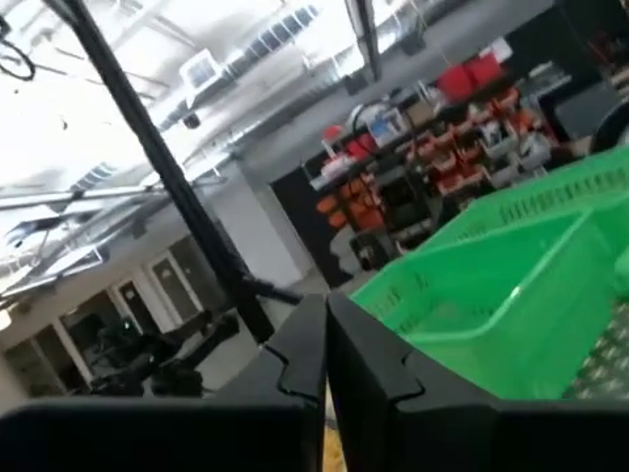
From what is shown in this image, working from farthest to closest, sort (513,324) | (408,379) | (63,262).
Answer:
(63,262), (513,324), (408,379)

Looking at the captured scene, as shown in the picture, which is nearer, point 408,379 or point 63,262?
point 408,379

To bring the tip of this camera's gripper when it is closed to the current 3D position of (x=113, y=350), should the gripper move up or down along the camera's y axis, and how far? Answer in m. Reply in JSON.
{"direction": "down", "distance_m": 0.203}

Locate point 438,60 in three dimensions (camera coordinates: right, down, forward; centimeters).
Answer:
(130.5, -186.2, 462.1)

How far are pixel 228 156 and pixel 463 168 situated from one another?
340.6cm

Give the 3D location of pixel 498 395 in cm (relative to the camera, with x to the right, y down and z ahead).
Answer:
(7.3, 6.4, 17.4)

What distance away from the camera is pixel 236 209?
5.06 m

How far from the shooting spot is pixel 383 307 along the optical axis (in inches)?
12.45

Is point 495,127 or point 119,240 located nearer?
point 495,127

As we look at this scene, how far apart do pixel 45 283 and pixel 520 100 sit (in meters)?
4.98

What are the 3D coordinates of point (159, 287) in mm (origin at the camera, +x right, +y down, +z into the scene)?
(-1808, 600, 4796)

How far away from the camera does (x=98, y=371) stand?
77.5 cm

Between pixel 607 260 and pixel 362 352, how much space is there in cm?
20.9

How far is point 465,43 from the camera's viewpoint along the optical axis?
4534mm

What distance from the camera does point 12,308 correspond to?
14.917ft

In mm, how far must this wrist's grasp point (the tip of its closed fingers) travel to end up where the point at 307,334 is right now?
31

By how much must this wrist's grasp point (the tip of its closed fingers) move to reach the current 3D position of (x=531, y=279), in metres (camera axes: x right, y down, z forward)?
(0.090, 0.000, 0.079)

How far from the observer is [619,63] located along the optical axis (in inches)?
160.75

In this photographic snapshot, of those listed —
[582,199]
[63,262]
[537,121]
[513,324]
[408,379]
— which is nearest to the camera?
[408,379]

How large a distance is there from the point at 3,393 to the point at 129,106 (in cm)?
511.3

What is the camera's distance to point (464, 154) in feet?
7.43

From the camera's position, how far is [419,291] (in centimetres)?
32.9

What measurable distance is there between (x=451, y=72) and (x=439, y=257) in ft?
7.42

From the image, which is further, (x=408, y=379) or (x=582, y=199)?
(x=582, y=199)

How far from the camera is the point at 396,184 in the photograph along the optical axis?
0.61 m

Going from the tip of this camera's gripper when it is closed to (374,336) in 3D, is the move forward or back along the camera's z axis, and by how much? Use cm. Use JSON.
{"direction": "back", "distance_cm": 3.1}

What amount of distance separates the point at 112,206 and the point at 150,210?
0.46 metres
